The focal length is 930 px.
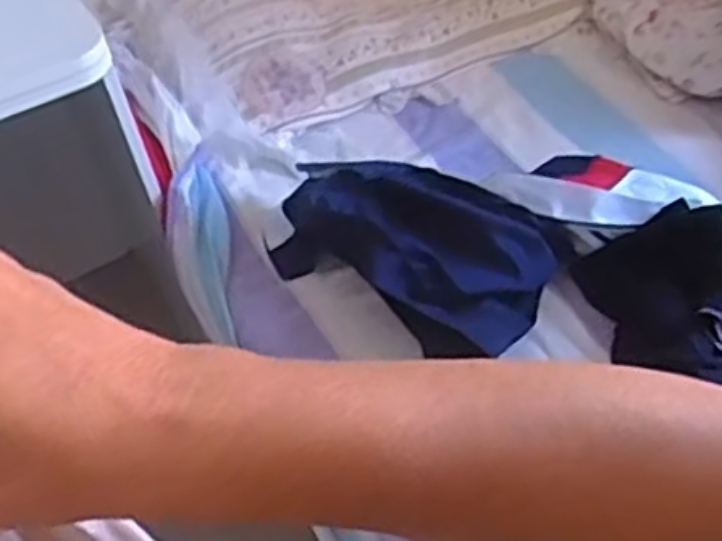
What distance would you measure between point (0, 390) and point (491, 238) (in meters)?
0.969

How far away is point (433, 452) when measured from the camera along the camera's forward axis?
0.819 ft

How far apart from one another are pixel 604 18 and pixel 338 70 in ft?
1.414

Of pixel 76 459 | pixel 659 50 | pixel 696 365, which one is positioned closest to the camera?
pixel 76 459

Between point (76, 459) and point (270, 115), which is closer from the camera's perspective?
point (76, 459)

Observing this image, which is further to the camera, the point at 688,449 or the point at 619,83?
the point at 619,83

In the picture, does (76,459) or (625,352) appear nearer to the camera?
(76,459)

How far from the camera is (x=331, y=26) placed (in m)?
1.517

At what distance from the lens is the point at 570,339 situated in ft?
3.807

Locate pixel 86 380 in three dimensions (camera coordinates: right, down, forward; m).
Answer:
(-0.067, 0.028, 0.245)

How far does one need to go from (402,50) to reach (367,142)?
16.8cm

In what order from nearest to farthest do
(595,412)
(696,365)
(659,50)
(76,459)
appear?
(76,459) → (595,412) → (696,365) → (659,50)

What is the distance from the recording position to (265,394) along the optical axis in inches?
9.98

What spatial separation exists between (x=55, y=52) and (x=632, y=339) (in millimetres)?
739

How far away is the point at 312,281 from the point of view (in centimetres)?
125.5

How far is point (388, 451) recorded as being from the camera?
24.8 cm

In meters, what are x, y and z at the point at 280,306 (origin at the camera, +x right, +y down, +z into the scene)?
(-0.100, 0.049, 1.257)

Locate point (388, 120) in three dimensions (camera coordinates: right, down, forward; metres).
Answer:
(0.049, -0.228, 1.460)

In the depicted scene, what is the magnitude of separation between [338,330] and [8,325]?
3.222 feet

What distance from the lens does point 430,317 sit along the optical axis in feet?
3.638

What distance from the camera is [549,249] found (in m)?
1.160

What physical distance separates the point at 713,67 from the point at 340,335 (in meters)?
0.674

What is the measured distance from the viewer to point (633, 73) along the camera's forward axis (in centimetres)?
143.8
